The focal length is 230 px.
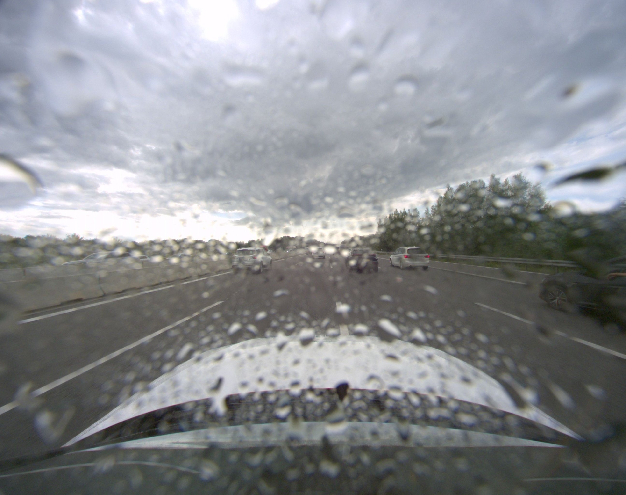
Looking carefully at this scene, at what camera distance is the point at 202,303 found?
6.60 meters

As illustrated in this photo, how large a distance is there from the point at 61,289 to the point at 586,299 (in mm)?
13643

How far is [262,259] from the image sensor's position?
50.4 feet

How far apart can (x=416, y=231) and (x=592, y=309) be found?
4856cm

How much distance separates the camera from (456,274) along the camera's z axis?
13014mm

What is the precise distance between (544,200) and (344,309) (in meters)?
29.1

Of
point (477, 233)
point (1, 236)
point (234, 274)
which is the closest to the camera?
point (234, 274)

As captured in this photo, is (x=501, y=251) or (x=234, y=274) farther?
(x=501, y=251)

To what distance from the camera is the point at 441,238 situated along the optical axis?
33.5 metres

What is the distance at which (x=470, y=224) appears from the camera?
83.4 feet

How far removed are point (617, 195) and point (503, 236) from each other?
407 inches

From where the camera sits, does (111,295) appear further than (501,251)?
No

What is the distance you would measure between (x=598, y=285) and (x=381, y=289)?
17.4ft

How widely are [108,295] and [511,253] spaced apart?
86.4 feet

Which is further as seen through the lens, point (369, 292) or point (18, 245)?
point (18, 245)

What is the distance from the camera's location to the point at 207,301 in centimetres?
705

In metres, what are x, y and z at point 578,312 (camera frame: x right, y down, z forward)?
(5.89, 1.47, 5.28)

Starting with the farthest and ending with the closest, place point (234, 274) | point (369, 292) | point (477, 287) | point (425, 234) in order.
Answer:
point (425, 234) → point (234, 274) → point (477, 287) → point (369, 292)

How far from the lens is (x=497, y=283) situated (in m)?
9.88

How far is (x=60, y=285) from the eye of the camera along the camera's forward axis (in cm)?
710

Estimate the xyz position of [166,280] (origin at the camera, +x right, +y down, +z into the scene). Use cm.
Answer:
(-741, 169, 1151)

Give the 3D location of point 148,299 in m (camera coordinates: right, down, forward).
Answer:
(-5.43, 1.70, 7.52)

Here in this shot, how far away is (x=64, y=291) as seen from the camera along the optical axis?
23.6 feet
